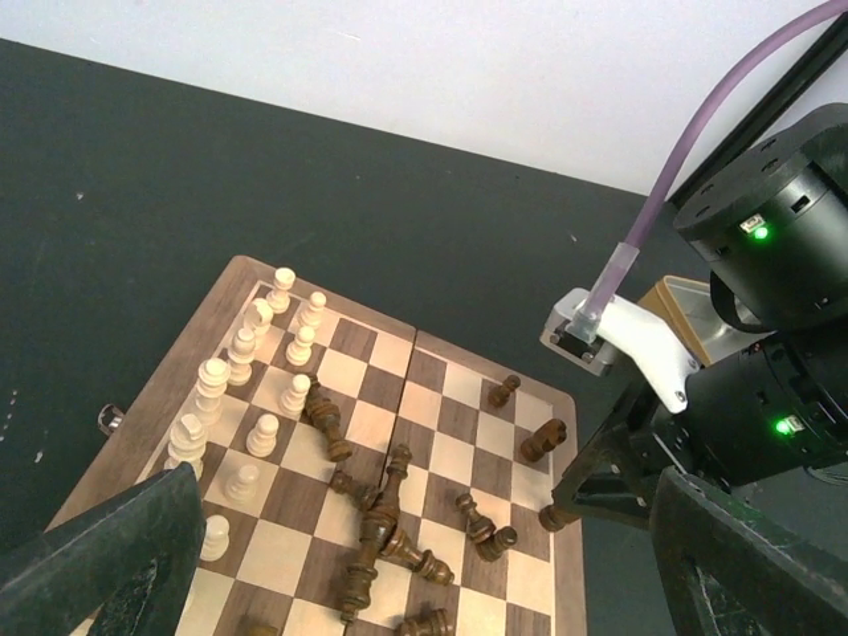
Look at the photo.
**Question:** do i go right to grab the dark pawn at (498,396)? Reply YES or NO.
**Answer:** YES

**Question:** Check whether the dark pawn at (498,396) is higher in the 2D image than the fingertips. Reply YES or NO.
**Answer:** YES

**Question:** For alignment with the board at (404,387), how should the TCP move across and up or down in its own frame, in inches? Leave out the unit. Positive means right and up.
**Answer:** (-0.7, -4.9)

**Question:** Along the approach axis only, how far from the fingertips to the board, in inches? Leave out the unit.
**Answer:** 9.2

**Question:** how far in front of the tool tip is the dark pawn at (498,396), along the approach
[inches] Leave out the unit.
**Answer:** 9.8

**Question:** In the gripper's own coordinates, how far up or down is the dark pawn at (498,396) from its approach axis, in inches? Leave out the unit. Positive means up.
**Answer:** -5.6

